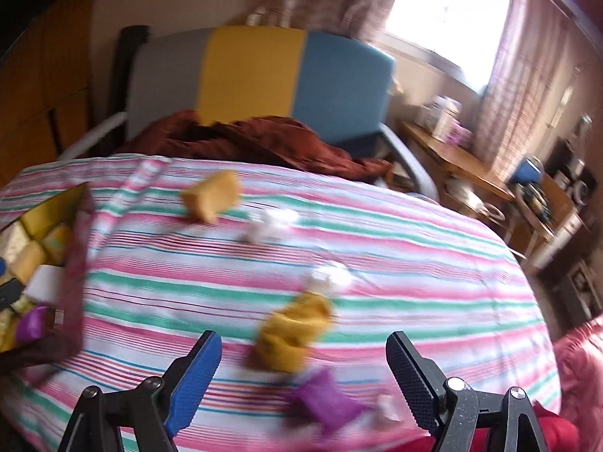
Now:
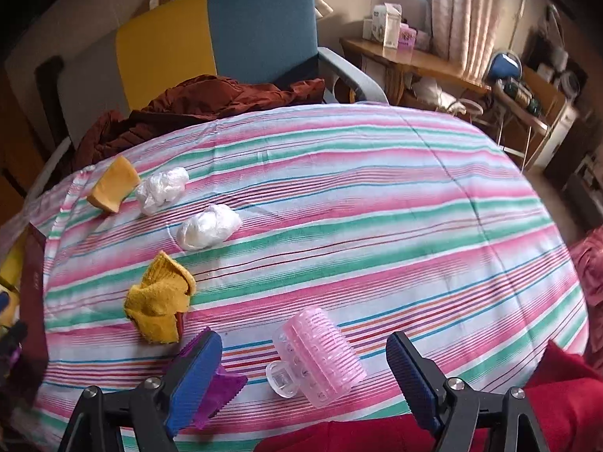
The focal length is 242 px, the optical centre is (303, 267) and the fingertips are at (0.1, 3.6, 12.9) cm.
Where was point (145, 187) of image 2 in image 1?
[260, 216]
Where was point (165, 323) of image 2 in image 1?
[298, 355]
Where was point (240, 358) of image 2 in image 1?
[350, 391]
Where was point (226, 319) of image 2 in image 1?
[337, 359]
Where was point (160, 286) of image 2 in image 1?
[316, 324]
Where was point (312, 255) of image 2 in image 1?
[398, 321]
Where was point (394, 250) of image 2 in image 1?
[447, 328]
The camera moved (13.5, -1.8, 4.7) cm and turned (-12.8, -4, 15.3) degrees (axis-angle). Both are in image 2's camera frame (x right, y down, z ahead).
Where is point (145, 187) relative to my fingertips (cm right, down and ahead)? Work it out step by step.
Same point in image 1: (260, 216)
Lens distortion: too large to triangulate
Estimated depth ~ 23.6 cm
Right of the camera ~ -19.3 cm
Down from the camera ~ -9.7 cm
Offset = (right, down, depth) - fingertips = (-19.3, -9.7, 23.6) - (0.1, 3.6, 12.9) = (-19.4, -13.3, 10.7) cm
If I closed now, would that point be between the fingertips? no
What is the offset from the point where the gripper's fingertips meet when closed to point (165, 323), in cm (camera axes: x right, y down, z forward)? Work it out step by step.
Same point in image 1: (298, 355)
Lens distortion: too large to triangulate
Estimated depth ~ 16.3 cm
Right of the camera ~ -10.8 cm
Down from the camera ~ 4.4 cm
Offset = (right, down, depth) - fingertips = (-10.8, 4.4, 16.3) - (0.1, 3.6, 12.9) = (-10.9, 0.8, 3.4) cm
If I closed now, would that point be between the fingertips? no
